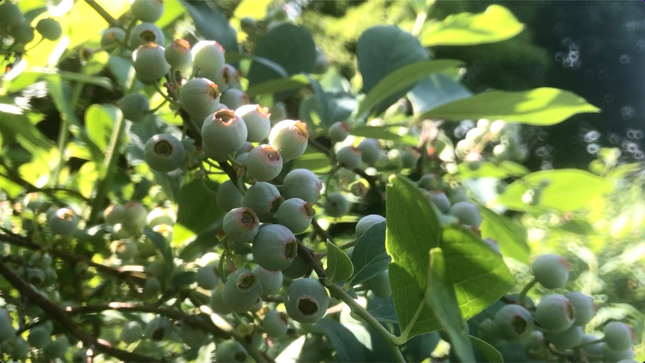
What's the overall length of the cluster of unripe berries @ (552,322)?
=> close to 4 cm
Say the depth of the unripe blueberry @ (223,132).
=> Close to 16 cm.
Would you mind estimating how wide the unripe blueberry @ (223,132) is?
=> Roughly 1 cm.
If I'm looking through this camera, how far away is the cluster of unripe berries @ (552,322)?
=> Roughly 20 cm from the viewpoint.
